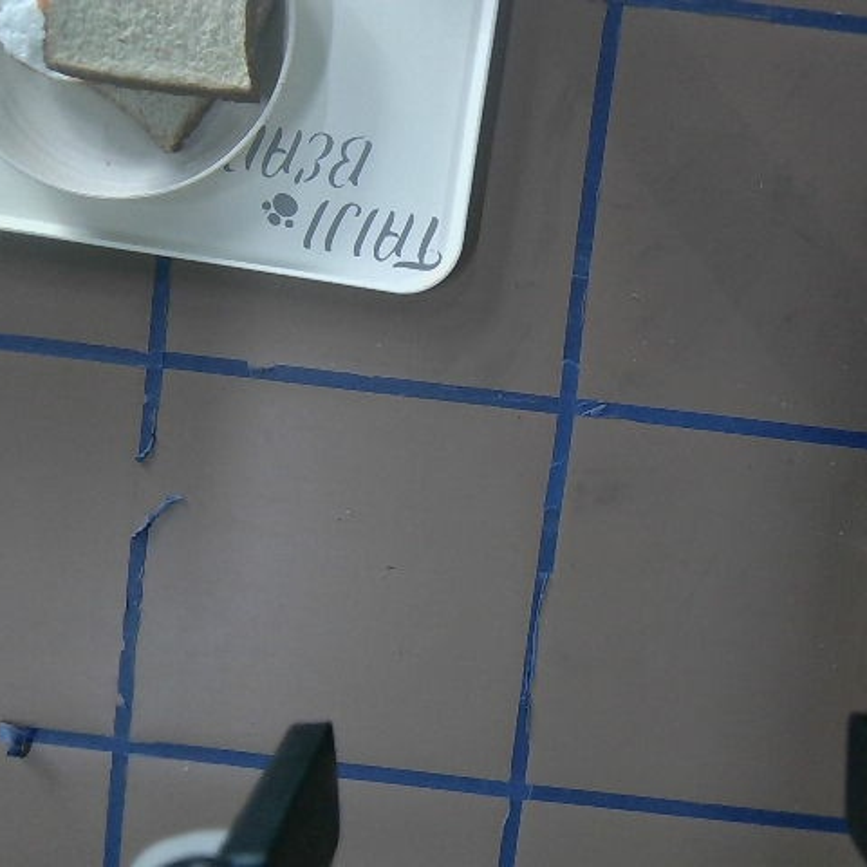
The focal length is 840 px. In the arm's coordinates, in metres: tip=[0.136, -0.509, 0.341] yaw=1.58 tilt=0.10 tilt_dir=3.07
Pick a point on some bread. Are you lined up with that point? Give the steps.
Bread: at (161, 40)
Going straight down, the gripper lands at: (542, 522)
Offset right in the image ≈ -0.196 m
Offset up in the image ≈ 0.266 m
Image right, in the arm's axes = (cos(yaw), sin(yaw)) = (cos(1.58), sin(1.58)) = (-0.009, 1.000)
Image up, in the arm's axes = (-sin(yaw), cos(yaw)) = (-1.000, -0.009)
Move = offset right × image right + offset up × image up = -0.196 × (-0.009, 1.000) + 0.266 × (-1.000, -0.009) = (-0.264, -0.198) m
Target = tip + move = (0.136, -0.509) + (-0.264, -0.198) = (-0.128, -0.707) m
Length of the move = √((-0.264)² + (-0.198)²) = 0.330 m
Lined up (within 0.02 m)? 0.330 ≥ 0.02, so no
